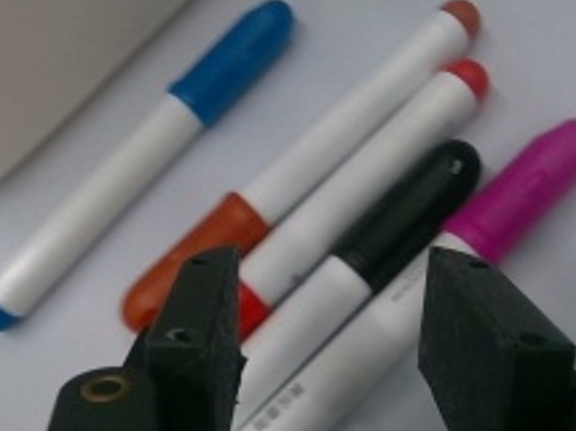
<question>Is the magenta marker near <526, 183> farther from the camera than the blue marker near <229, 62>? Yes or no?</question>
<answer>No.</answer>
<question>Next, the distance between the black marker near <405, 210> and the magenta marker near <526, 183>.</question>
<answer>Around 3.1 centimetres.</answer>
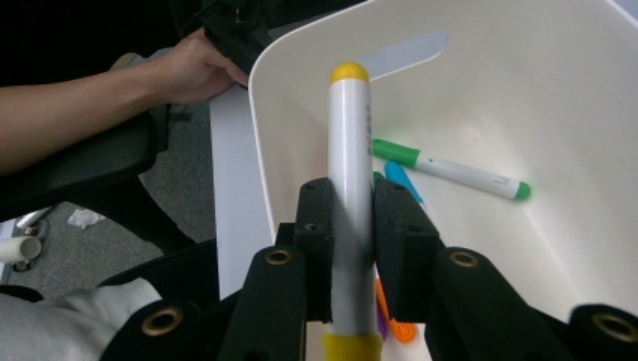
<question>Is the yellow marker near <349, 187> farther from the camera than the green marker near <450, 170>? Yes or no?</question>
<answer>No.</answer>
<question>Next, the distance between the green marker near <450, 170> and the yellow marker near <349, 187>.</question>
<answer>Around 20.1 centimetres.</answer>
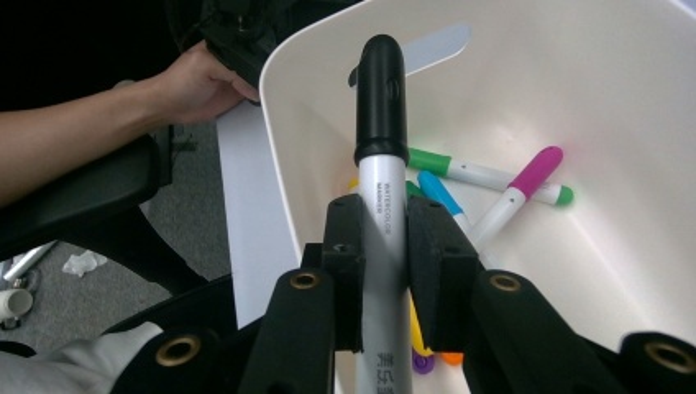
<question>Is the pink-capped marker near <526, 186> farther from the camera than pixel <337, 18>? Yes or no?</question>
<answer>Yes.</answer>
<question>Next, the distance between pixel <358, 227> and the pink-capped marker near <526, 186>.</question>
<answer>Around 20.3 centimetres.</answer>
